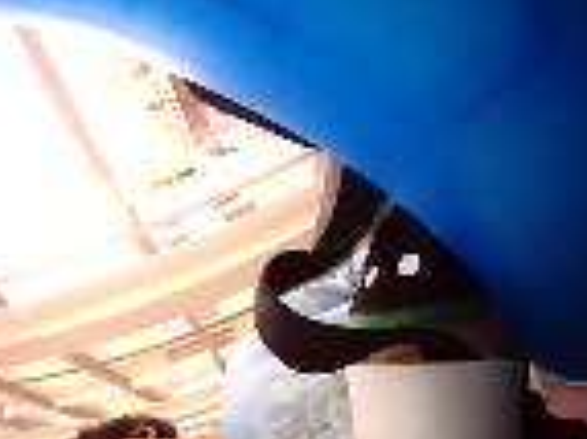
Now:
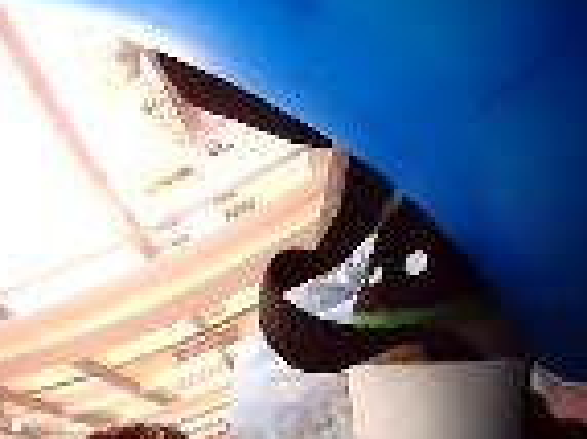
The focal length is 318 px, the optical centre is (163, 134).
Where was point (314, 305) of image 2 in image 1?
[310, 308]
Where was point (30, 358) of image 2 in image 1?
[24, 348]
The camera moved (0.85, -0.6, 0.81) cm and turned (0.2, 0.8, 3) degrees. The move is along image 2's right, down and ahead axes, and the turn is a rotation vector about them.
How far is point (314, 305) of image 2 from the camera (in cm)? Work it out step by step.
Match in image 1: (310, 308)
Lens distortion: too large to triangulate
Depth by eye ≈ 51.9 cm
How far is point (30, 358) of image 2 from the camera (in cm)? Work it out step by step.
Match in image 1: (24, 348)
Lens distortion: too large to triangulate
Depth by eye ≈ 138.7 cm
